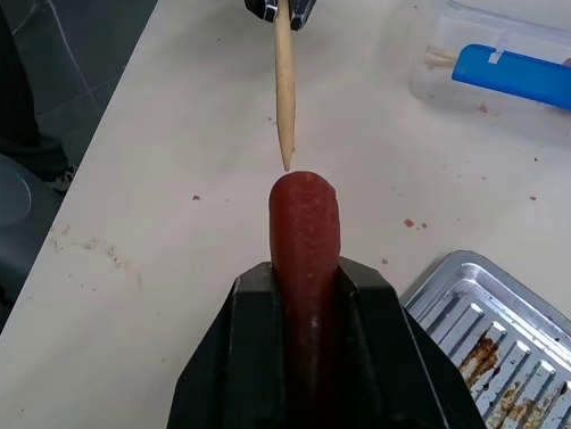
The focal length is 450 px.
Which is at a greater distance from the camera, the point at (461, 428) or the point at (502, 217)? Tell me briefly.
The more distant is the point at (502, 217).
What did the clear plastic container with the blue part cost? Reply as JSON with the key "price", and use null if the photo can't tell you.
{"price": null}
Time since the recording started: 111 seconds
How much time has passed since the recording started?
111 seconds
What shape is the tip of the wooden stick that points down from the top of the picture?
The tip of the stick tapers to a point.
The point at (369, 79) vs the point at (32, 315), which is nearer the lens? Tell me briefly.
Pretty sure it's the point at (32, 315).
Guess how far the point at (167, 72) is from the lens. (Unit: cm) Tell me briefly.
I'd say 25 cm.
does the point at (32, 366) sit closer to the lens than the sausage at (304, 224) does
Nope.
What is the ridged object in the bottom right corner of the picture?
A metal tray
